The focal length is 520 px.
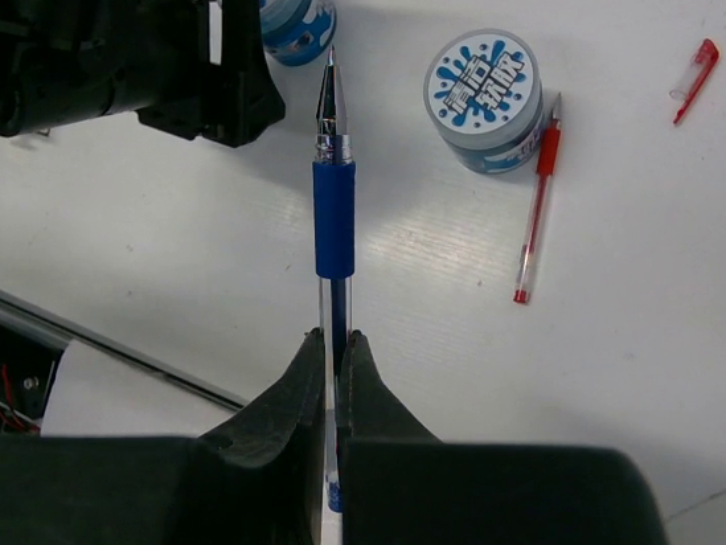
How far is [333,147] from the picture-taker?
12.1cm

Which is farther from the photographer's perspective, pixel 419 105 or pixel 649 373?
pixel 419 105

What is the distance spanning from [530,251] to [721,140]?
124 millimetres

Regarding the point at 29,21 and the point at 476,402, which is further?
the point at 476,402

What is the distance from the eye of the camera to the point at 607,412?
31.0 cm

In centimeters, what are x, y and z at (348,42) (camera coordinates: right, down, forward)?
(-1.1, -17.7, 40.0)

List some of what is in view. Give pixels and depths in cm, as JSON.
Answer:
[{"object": "red cap", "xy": [690, 78], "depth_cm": 31.2}, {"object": "blue pen", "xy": [335, 210], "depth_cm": 12.7}, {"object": "red pen", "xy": [538, 192], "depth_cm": 33.5}]

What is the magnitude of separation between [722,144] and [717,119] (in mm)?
15

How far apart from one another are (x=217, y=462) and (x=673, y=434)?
0.329 m

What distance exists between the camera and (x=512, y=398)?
331 mm

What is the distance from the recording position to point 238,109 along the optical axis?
0.329 m

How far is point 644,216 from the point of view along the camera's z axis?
0.314 m

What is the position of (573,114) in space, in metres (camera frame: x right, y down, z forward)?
(0.135, -0.102, 0.335)

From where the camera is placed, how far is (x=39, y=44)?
220mm

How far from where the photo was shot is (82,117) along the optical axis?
26.5cm

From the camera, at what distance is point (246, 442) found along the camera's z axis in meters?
0.074

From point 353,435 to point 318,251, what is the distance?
0.064m

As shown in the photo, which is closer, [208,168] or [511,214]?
[511,214]
